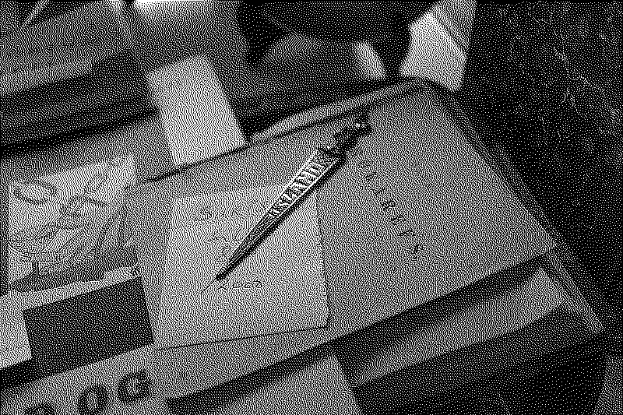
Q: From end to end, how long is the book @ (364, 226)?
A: 26.9 cm
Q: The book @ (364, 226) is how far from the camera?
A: 60.4 cm
